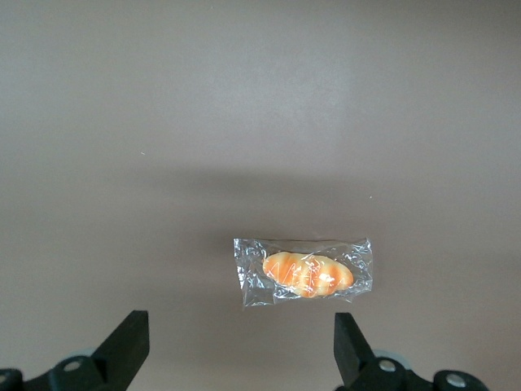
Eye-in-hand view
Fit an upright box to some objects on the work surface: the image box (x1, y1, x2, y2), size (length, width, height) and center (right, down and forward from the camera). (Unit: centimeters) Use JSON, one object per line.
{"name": "plastic wrapped bread", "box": [234, 239, 373, 306], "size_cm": [20.2, 10.2, 3.6], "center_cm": [6.5, 11.4, 45.8]}

